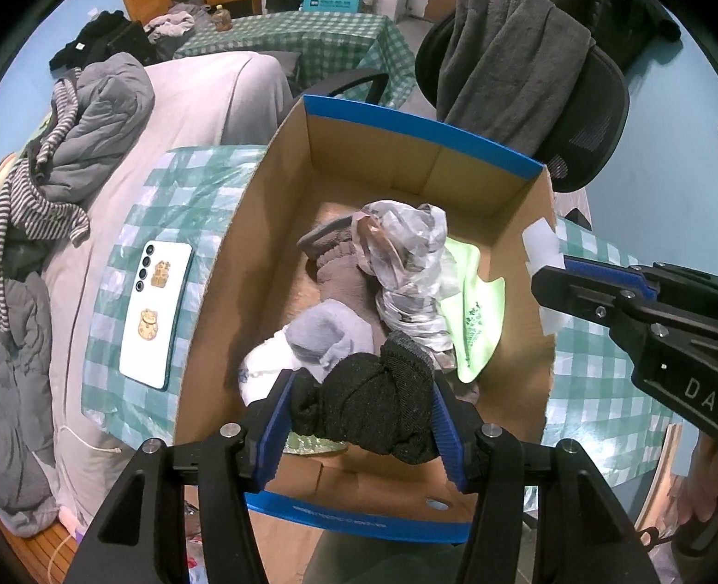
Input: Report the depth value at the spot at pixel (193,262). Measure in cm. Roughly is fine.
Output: I'd say 27 cm.
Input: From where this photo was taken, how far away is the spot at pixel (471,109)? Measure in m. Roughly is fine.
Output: It's about 0.48 m away.
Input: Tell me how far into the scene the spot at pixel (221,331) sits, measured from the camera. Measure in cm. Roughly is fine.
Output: 18 cm, roughly.
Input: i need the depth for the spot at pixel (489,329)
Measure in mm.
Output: Its depth is about 230 mm.
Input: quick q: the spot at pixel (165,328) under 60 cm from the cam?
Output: Yep
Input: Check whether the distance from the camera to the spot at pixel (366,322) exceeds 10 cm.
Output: Yep
